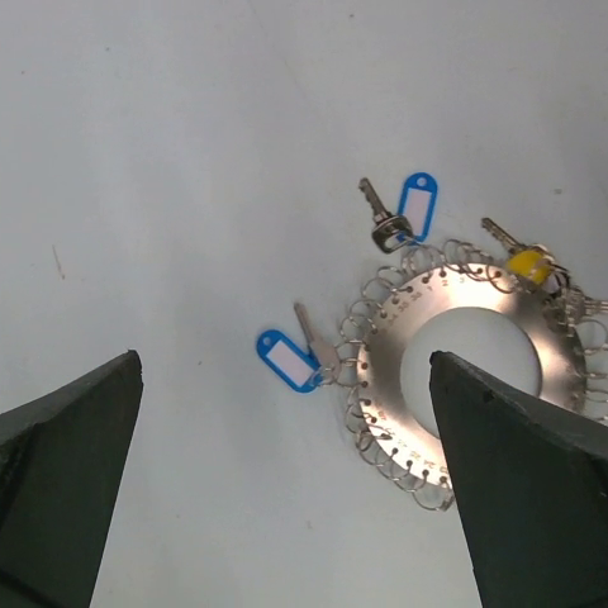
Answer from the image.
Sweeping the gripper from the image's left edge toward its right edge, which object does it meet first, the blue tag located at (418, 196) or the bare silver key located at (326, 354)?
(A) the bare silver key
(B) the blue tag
(A) the bare silver key
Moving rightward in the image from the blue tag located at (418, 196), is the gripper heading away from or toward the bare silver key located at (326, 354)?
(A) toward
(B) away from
(B) away from
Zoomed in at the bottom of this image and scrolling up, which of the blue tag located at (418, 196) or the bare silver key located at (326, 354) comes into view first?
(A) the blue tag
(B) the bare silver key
(B) the bare silver key
